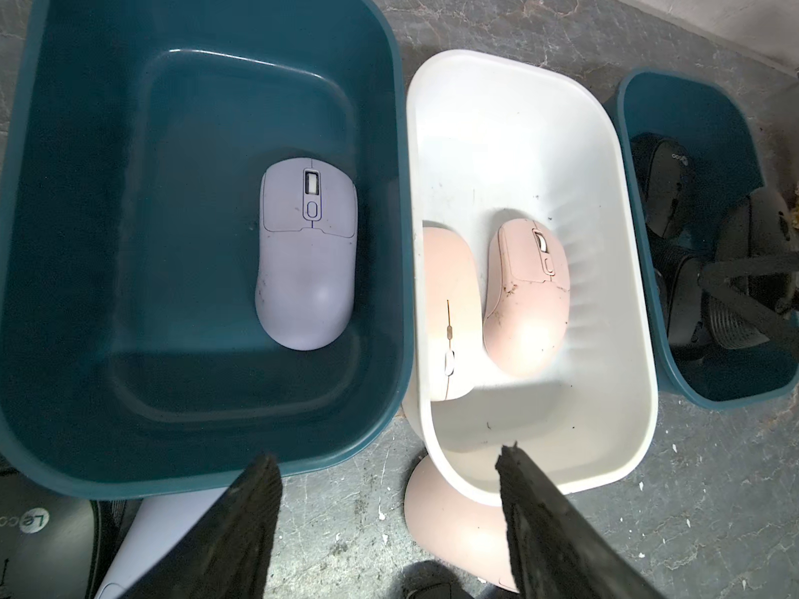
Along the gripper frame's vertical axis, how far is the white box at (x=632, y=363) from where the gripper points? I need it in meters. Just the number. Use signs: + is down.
0.053
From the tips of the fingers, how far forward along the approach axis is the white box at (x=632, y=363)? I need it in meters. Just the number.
0.111
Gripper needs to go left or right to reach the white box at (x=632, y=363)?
right
